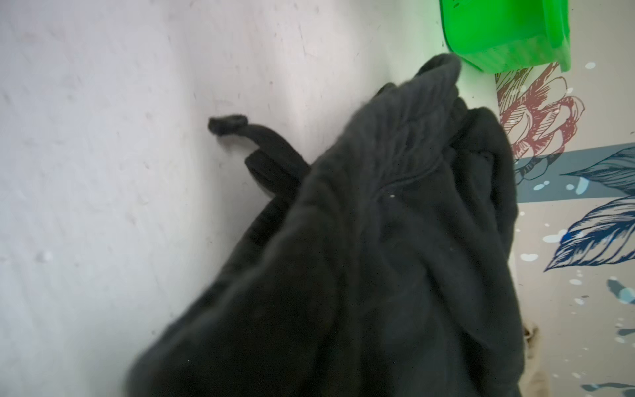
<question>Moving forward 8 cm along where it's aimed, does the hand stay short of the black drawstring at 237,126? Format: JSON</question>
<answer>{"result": false}</answer>
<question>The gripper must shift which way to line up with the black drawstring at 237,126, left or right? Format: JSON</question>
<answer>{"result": "left"}</answer>
